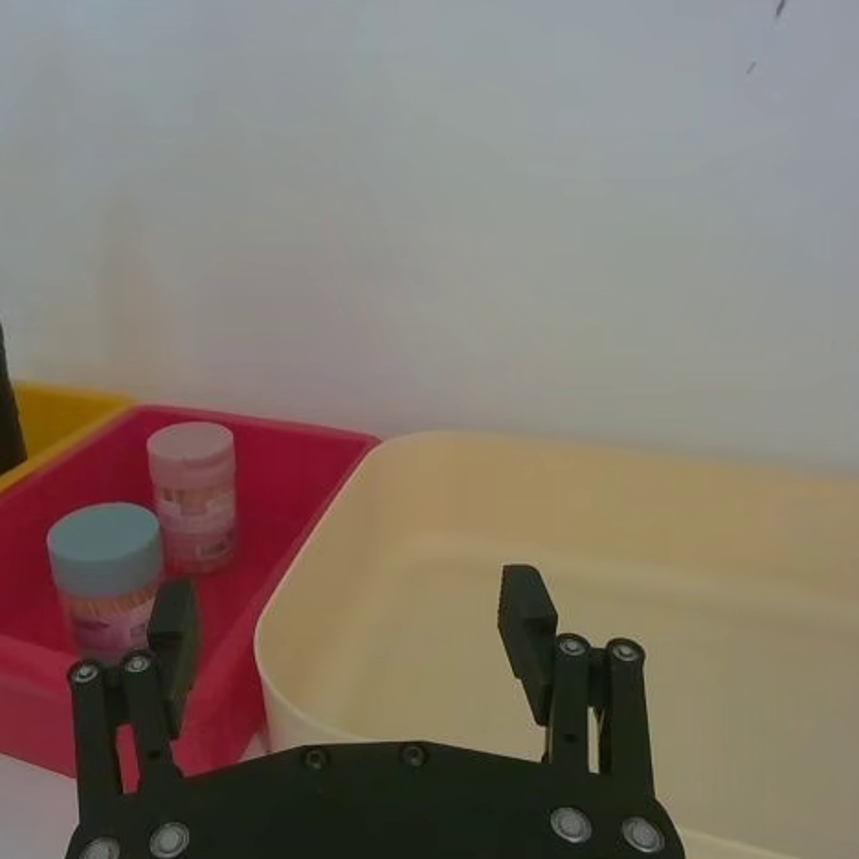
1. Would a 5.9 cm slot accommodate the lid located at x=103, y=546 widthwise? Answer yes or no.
Yes.
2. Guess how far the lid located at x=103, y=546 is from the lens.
Around 31.0 cm.
